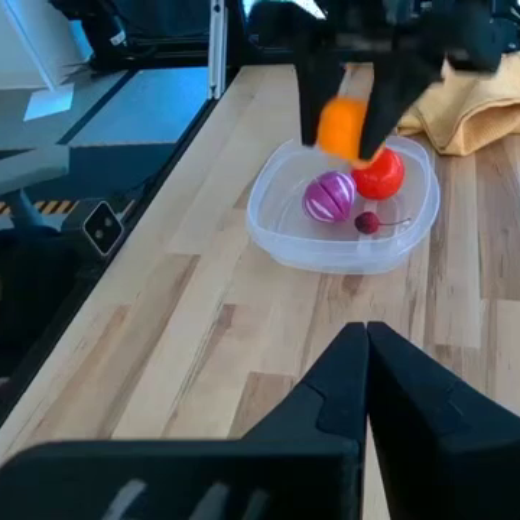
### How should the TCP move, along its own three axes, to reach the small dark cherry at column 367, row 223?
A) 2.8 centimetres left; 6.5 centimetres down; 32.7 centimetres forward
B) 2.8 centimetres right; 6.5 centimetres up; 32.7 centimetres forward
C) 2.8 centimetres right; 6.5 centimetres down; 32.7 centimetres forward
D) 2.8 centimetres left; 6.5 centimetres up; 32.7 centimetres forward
C)

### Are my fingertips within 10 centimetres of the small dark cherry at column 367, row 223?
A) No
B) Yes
A)

